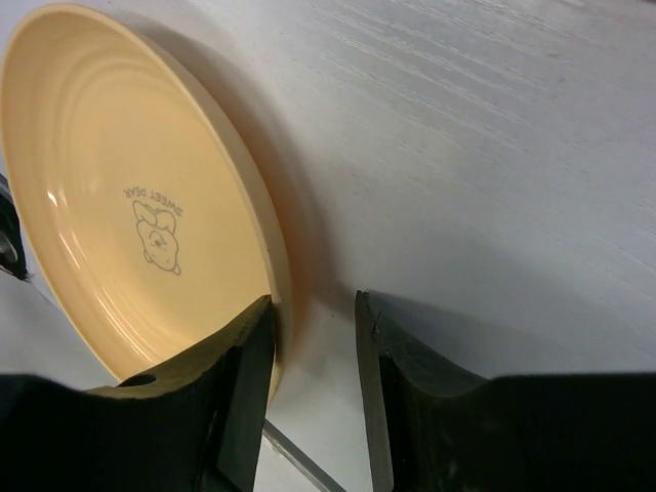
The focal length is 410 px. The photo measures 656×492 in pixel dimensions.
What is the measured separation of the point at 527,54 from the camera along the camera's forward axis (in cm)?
9.4

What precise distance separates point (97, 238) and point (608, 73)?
0.246 metres

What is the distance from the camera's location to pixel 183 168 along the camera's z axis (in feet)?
0.560

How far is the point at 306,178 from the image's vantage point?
0.470ft

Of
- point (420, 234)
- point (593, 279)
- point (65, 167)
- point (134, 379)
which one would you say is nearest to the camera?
point (134, 379)

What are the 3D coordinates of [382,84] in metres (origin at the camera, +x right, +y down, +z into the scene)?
(0.015, -0.047, 0.115)

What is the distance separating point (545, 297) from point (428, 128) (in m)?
0.057

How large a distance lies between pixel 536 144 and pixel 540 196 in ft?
0.044

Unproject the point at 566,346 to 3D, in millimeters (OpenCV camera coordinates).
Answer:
(67, 28, 114)

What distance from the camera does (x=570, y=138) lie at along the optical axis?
95 millimetres

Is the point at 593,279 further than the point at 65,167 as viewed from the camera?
No

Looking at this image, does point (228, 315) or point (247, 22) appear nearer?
point (247, 22)

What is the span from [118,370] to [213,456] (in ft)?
0.642

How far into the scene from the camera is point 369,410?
0.350 ft

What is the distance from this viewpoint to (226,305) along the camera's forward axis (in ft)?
0.617

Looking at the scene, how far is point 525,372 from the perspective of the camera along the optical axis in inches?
4.87

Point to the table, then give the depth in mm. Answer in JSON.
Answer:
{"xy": [492, 123], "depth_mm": 103}

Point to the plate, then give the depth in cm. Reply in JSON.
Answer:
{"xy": [133, 206], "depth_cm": 20.4}

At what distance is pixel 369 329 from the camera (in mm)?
108
